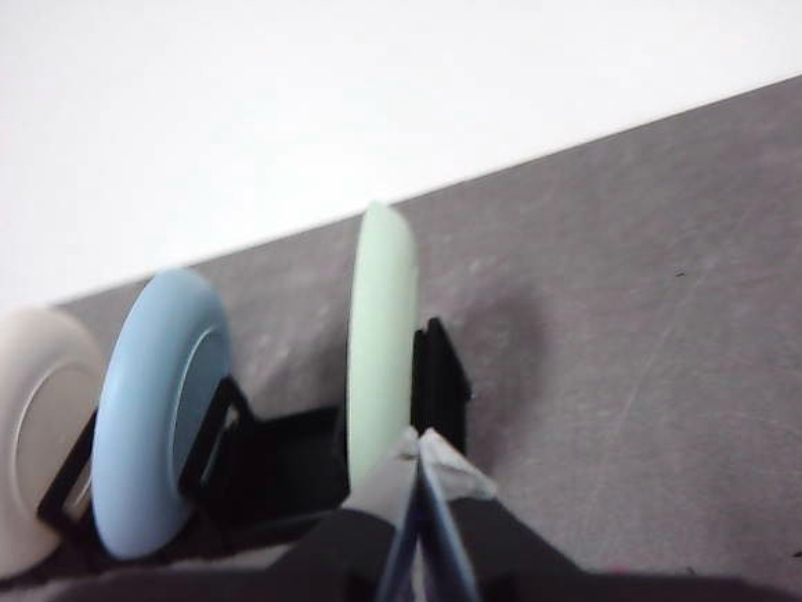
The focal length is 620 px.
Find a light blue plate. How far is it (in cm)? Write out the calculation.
Pixel: (170, 359)
Edges: (117, 557), (195, 273)
Span in pixels = √((195 − 117)² + (557 − 273)²) = 295 px
Physical span ≈ 18.5 cm
Depth = focal length × physical span ÷ span in pixels = 620 × 18.5 ÷ 295 = 38.9 cm
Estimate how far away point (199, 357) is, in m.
0.421
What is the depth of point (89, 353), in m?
0.500
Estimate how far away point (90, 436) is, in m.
0.495
